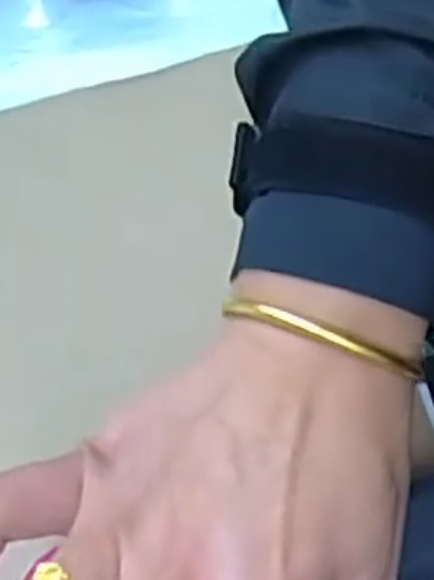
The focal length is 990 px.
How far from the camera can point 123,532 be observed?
0.254 metres

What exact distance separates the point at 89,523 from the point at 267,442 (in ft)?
0.168

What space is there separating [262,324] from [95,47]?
0.822 ft

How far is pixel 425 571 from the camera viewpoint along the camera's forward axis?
330 mm

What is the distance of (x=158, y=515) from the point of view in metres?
0.255

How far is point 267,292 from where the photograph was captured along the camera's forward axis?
281 millimetres

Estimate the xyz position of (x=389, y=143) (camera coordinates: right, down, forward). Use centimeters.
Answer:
(5.0, -4.2, 28.2)

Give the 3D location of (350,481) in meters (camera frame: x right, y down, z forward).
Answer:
(0.036, 0.052, 0.265)

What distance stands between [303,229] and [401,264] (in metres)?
0.030

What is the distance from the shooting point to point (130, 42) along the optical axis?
47.9 centimetres

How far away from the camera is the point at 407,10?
0.926 feet

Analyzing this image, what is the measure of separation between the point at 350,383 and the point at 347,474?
2.5 cm

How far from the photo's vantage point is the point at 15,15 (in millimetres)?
501

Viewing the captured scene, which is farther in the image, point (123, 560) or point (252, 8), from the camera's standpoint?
point (252, 8)

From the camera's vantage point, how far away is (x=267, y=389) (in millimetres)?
271

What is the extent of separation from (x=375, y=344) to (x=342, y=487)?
41 millimetres

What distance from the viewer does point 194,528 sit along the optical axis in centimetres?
25.2

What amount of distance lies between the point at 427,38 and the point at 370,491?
129 millimetres

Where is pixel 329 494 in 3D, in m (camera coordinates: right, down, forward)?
(0.030, 0.055, 0.262)
